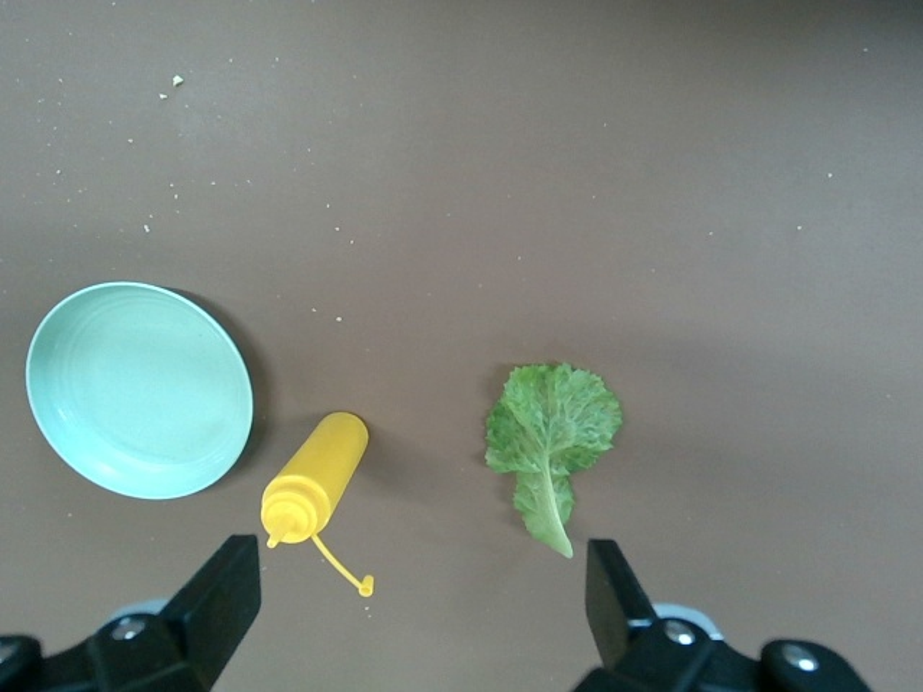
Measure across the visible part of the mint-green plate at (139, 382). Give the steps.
Real size ~ 19.7 cm
Edge pixels: (56, 307), (223, 474)
Apparent size = sqrt((223 - 56)**2 + (474 - 307)**2) = 236 px
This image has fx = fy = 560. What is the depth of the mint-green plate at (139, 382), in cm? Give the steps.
Depth = focal length * real size / apparent size = 560 * 19.7 / 236 = 46.7 cm
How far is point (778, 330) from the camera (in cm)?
46.4
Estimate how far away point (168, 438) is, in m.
0.510
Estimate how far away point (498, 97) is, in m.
0.429
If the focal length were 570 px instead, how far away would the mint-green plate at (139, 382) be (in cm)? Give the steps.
Depth = focal length * real size / apparent size = 570 * 19.7 / 236 = 47.6 cm
